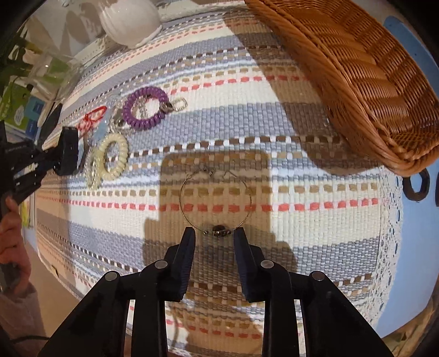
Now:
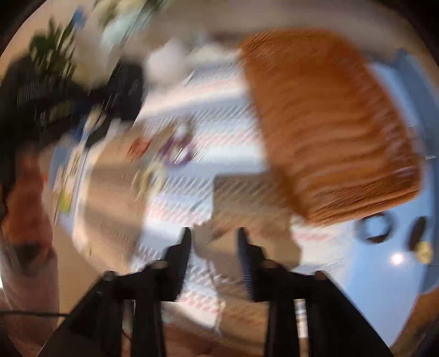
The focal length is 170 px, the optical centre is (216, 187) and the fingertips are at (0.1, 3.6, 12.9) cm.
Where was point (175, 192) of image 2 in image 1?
[145, 167]
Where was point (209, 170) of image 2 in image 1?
[194, 126]
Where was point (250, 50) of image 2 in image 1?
out of view
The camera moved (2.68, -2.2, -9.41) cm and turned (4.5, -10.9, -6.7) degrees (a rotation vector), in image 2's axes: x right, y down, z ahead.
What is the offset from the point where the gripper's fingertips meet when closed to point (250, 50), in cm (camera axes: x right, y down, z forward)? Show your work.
Same point in image 1: out of view, so can't triangulate
Depth by eye ≈ 19.6 cm
Right of the camera ≈ 5.3 cm
Down from the camera ≈ -21.3 cm
From the fingertips = (right, down, depth) - fingertips = (5.3, -21.3, 19.6) - (0.1, 3.6, 12.9) = (5.2, -24.9, 6.7) cm
Between the fingers? no
